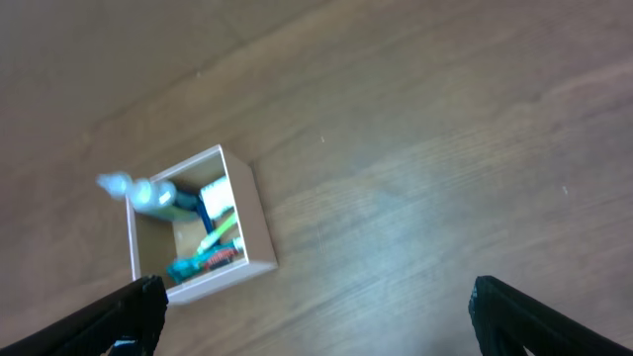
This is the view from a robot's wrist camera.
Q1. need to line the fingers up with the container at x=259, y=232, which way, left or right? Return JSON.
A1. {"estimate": "left"}

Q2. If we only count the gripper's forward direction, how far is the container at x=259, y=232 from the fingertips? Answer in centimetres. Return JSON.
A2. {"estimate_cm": 34.6}

